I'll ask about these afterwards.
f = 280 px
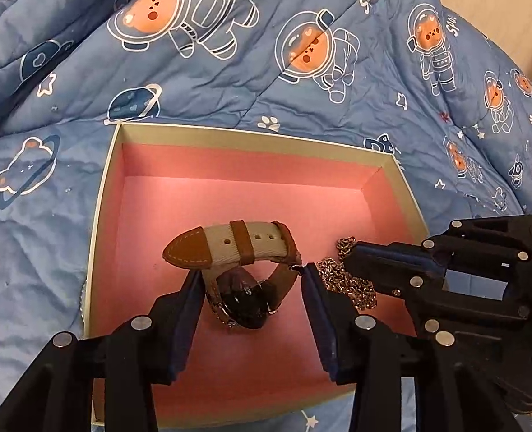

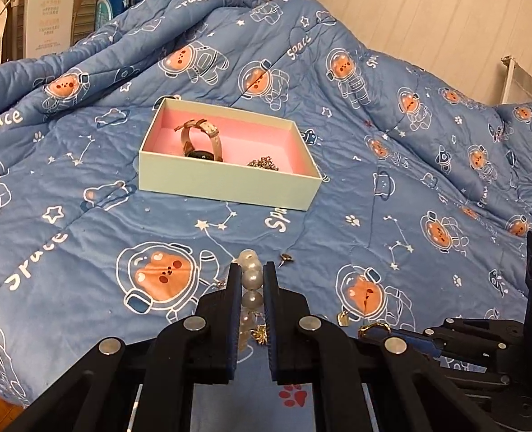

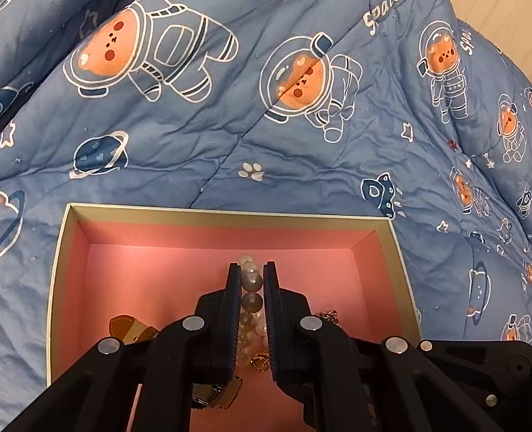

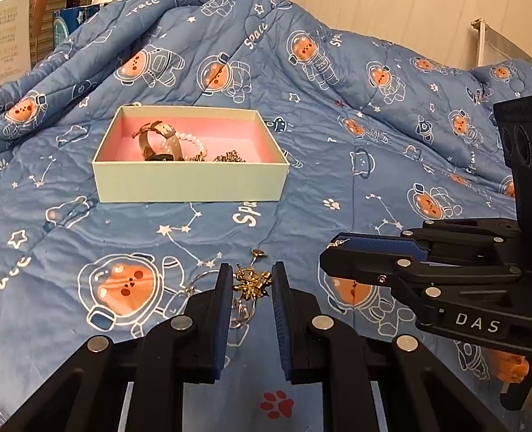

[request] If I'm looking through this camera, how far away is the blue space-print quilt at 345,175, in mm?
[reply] Roughly 389 millimetres.
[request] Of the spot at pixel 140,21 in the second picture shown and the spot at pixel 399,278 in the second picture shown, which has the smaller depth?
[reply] The spot at pixel 399,278 in the second picture shown.
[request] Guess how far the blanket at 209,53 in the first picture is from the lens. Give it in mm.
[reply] Roughly 188 millimetres.
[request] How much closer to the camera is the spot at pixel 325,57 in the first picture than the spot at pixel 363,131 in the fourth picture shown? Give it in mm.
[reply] 301 millimetres.
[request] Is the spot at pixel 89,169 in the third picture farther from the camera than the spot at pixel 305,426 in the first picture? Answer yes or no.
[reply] Yes.
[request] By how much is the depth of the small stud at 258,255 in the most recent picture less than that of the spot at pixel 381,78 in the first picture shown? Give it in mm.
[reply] 42 millimetres.
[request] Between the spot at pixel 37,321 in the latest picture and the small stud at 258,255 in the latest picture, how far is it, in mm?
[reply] Roughly 195 millimetres.
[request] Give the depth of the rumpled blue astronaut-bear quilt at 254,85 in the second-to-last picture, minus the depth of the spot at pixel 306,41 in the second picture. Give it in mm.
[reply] -283 millimetres.
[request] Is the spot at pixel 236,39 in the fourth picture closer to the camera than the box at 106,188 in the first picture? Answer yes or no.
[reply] No.
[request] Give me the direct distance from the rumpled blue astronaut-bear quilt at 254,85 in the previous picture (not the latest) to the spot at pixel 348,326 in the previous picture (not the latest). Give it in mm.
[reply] Roughly 190 millimetres.
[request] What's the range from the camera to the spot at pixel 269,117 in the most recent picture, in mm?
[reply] Roughly 483 millimetres.
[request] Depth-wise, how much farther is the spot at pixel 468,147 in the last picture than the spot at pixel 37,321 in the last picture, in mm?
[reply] Roughly 398 millimetres.
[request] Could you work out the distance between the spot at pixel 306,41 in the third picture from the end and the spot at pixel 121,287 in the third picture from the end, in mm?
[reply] Roughly 533 millimetres.
